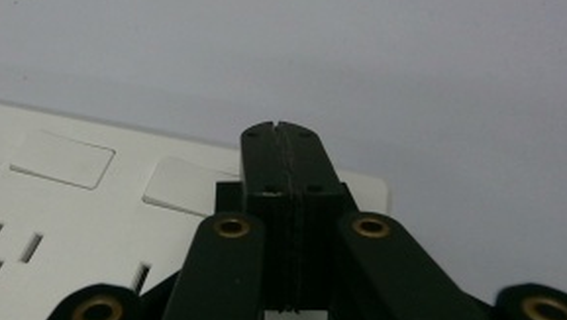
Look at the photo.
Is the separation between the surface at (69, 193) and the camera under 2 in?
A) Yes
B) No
B
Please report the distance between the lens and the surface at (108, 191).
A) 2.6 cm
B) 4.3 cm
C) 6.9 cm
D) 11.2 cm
D
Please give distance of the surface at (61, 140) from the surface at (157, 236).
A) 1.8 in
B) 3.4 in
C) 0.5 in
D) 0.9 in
A
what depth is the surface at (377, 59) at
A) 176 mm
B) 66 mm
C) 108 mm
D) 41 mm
A
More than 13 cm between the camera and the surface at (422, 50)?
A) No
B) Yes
B
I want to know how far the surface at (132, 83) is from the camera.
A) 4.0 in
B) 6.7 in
B
